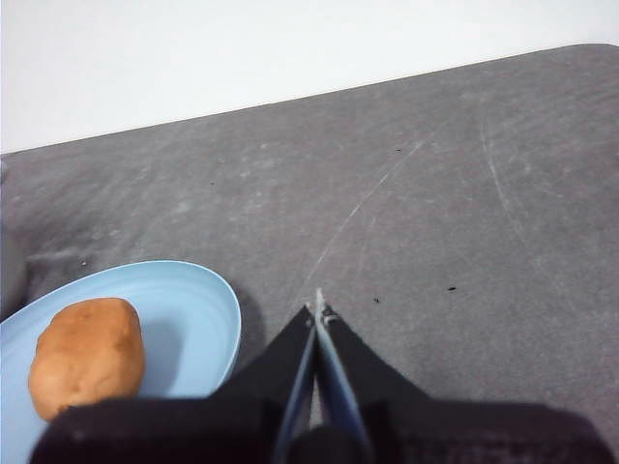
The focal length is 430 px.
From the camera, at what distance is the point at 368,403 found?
73mm

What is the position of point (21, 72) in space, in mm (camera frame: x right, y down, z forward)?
(-494, -264, 730)

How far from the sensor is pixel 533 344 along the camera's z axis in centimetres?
25.5

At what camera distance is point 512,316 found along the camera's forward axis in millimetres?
275

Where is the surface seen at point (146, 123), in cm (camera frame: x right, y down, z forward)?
(-30.5, -19.2, 78.2)

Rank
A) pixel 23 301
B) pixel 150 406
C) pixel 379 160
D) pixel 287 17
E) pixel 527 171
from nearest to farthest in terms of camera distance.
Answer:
1. pixel 150 406
2. pixel 23 301
3. pixel 527 171
4. pixel 379 160
5. pixel 287 17

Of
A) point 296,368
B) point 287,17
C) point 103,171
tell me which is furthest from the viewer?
point 287,17

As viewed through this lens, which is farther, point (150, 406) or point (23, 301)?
point (23, 301)

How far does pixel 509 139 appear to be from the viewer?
475mm

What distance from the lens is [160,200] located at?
1.673 ft

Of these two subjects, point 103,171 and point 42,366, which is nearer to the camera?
point 42,366

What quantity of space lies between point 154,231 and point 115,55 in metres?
0.428

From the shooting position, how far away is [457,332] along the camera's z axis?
0.272m

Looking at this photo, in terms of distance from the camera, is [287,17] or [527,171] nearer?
[527,171]

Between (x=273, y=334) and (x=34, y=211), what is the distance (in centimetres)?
42.2

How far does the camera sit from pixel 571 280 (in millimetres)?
290

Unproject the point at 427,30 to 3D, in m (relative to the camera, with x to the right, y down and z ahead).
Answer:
(0.178, -0.323, 0.706)

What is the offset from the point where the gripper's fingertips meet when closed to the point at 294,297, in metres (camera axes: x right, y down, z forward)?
(-0.017, 0.024, 0.194)

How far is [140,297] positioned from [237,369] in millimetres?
121

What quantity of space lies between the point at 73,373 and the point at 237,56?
61.5cm

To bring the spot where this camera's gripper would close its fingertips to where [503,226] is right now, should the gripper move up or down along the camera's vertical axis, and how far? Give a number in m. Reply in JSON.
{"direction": "up", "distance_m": 0.029}

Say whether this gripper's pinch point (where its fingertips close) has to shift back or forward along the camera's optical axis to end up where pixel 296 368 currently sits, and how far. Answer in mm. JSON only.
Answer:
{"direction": "back", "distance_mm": 44}

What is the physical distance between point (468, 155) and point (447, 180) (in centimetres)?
5.7

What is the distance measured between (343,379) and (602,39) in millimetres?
858

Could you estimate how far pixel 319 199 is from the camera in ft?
1.454

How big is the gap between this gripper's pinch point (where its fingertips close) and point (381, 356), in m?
0.149

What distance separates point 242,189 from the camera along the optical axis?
1.625 ft
